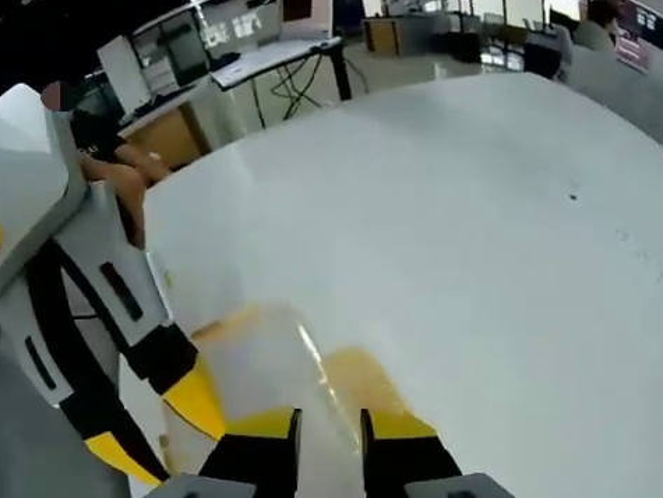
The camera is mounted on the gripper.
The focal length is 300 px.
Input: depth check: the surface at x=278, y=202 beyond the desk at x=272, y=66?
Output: no
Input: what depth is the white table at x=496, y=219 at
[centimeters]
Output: Roughly 28 centimeters from the viewpoint.
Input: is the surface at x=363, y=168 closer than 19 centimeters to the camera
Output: no
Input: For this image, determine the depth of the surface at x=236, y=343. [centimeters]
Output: Estimated at 24 centimeters.
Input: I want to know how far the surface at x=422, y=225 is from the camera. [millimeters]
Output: Close to 297 millimeters.
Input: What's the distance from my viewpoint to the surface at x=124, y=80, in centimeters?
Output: 319 centimeters from the camera.
